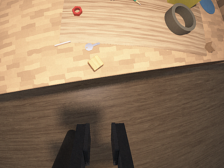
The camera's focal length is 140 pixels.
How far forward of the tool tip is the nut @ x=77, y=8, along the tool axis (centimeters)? 35.3 cm.
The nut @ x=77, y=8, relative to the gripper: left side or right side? Left.
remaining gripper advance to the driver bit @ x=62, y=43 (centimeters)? 30.9 cm.
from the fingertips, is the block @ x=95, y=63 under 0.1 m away No.
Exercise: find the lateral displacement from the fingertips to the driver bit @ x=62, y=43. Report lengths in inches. Left 3.9 in.
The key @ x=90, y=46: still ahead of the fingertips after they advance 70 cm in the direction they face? No.
